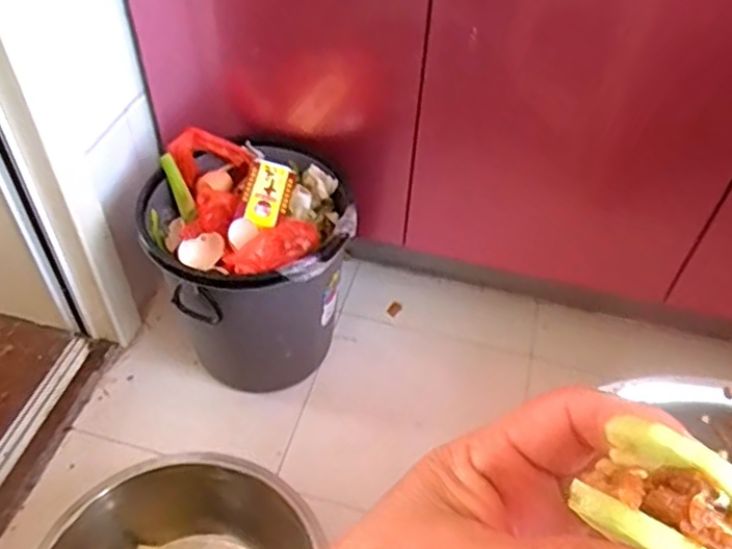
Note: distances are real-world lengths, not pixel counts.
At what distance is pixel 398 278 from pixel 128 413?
461 millimetres

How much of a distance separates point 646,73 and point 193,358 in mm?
895

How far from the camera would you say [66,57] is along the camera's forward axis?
780mm

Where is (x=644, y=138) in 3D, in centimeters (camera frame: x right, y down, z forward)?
(50.5, -24.6, 122.1)

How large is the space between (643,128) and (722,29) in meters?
0.20

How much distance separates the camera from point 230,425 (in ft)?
3.06

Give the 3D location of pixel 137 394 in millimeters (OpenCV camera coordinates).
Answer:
(-333, 175, 983)

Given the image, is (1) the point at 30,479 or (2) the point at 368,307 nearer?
(1) the point at 30,479

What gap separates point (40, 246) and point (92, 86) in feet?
0.77

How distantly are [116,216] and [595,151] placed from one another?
0.86m

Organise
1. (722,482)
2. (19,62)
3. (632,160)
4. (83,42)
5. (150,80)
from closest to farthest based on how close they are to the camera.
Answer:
(722,482) < (19,62) < (83,42) < (150,80) < (632,160)

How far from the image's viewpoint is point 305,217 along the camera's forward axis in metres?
0.86

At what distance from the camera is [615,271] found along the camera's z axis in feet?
4.38

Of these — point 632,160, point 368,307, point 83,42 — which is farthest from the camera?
point 632,160

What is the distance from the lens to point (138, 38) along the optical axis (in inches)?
35.51

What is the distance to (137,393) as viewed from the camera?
983 mm

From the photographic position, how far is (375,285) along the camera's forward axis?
1.11 meters

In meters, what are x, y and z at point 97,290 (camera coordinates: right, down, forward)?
(-0.382, 0.023, 0.958)

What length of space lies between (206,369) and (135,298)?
16.9 cm

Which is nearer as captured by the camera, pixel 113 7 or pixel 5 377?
pixel 113 7

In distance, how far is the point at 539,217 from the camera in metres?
1.41

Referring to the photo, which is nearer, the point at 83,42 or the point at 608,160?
the point at 83,42

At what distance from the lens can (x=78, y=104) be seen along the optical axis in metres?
0.82
